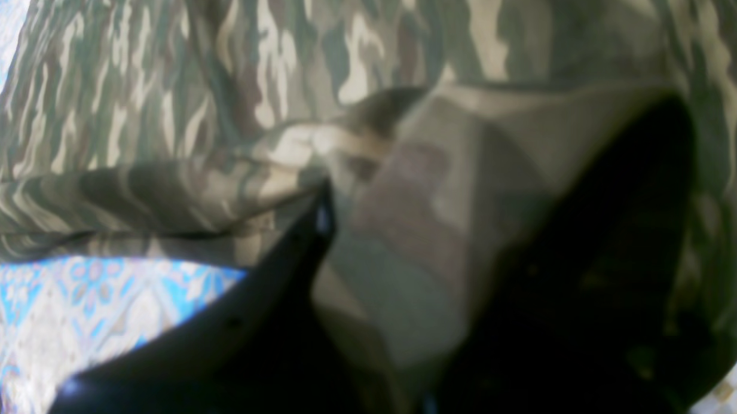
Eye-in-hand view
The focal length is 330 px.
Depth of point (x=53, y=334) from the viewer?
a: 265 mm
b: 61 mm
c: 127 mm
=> a
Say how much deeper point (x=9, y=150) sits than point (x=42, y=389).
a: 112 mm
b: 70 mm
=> a
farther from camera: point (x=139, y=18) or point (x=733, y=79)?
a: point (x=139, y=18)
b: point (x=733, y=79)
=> a
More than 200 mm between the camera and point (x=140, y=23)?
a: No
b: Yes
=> b
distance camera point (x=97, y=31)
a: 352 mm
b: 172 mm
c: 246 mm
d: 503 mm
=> a
